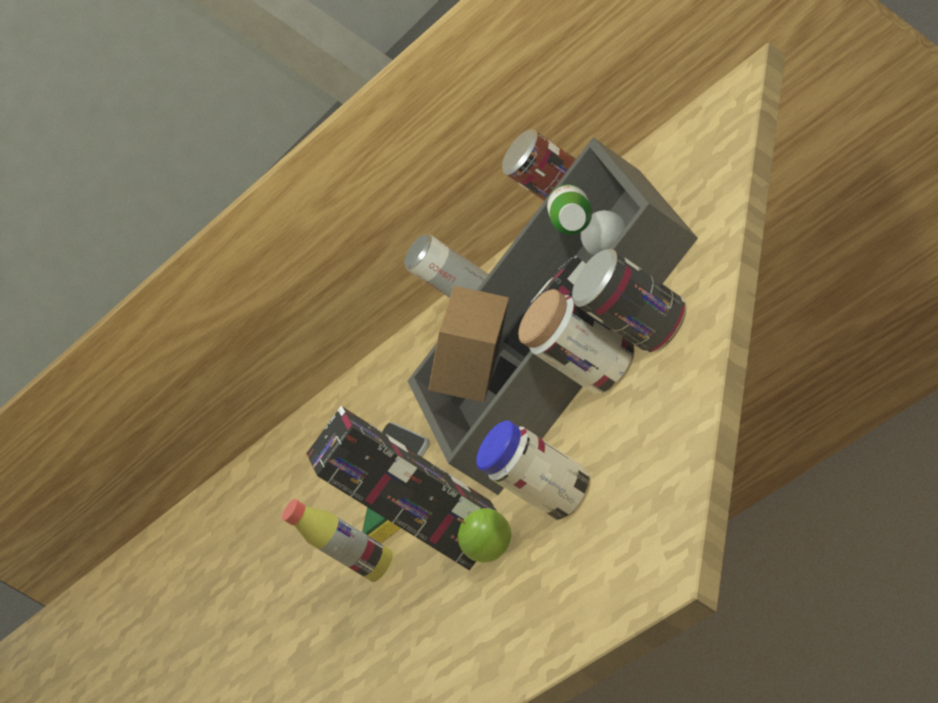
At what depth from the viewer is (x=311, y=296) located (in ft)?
13.328

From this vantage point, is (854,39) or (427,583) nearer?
(427,583)

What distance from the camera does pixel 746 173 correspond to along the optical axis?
10.492 feet

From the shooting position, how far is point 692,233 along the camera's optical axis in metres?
3.217

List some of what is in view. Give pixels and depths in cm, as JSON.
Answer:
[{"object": "ball", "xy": [602, 231], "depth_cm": 331.8}]

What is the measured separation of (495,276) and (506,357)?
101mm

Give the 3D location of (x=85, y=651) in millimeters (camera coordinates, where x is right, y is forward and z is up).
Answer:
(-565, 4145, -443)

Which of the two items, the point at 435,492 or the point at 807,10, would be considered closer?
the point at 435,492

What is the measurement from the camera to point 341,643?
11.197 ft

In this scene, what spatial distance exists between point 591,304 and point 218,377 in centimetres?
124.7

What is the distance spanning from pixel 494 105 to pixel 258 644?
2.543 feet

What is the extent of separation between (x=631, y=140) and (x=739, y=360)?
2.598 ft

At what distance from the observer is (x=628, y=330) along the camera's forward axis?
3.113 m

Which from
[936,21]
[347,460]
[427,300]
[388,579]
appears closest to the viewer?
[347,460]

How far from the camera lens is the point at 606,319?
3.107 meters

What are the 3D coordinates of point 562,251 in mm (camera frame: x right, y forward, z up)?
(115, 3451, 122)

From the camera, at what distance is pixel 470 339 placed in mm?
3291

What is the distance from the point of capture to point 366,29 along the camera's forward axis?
6.840 metres
